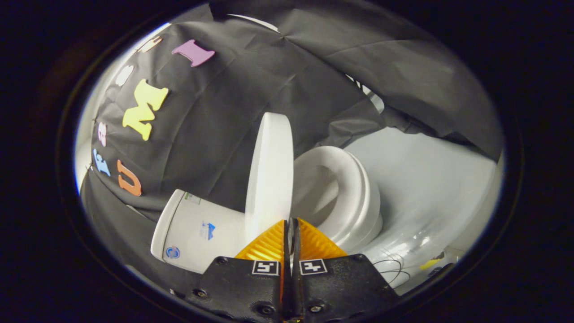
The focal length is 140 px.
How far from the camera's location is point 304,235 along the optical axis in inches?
4.12

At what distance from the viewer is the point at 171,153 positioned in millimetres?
678

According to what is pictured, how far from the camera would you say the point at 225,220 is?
463mm

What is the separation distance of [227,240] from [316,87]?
94.0 cm

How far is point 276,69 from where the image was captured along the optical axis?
0.643 metres

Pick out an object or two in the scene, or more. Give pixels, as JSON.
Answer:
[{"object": "lid", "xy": [268, 175]}]

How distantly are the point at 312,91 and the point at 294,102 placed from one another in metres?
0.130

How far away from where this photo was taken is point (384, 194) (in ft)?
1.711

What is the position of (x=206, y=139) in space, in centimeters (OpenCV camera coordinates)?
(-50.6, -16.6, 75.2)

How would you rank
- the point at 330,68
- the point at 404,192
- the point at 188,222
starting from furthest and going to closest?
the point at 330,68 → the point at 404,192 → the point at 188,222

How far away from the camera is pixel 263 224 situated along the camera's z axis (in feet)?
0.442

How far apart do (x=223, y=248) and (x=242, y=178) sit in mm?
649

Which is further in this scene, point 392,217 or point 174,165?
point 174,165

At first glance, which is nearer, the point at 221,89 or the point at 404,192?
the point at 404,192

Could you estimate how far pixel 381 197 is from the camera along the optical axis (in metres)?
0.528

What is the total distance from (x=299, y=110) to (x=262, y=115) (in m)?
0.225

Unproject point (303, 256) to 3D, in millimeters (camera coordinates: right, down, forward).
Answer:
(8, 70, 75)

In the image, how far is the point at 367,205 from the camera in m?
0.229
